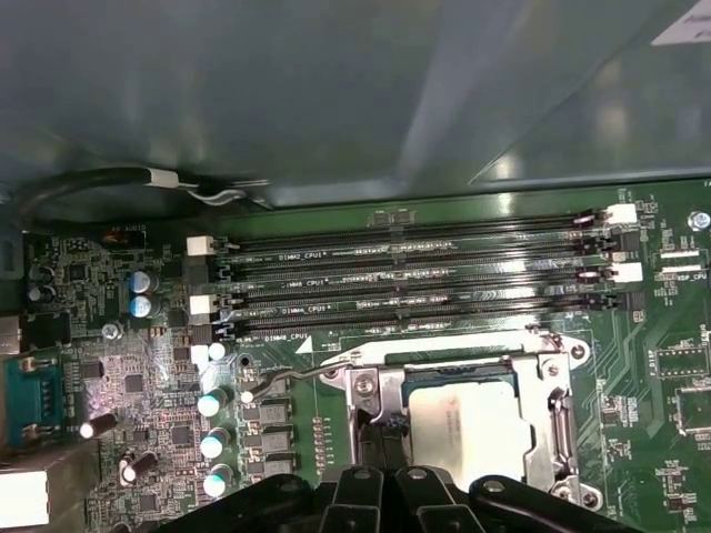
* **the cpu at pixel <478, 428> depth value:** 159 millimetres.
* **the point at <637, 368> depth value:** 168 millimetres.
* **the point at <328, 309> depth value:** 168 millimetres.
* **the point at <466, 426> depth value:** 159 millimetres.
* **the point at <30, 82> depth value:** 72 millimetres.
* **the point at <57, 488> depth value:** 143 millimetres.
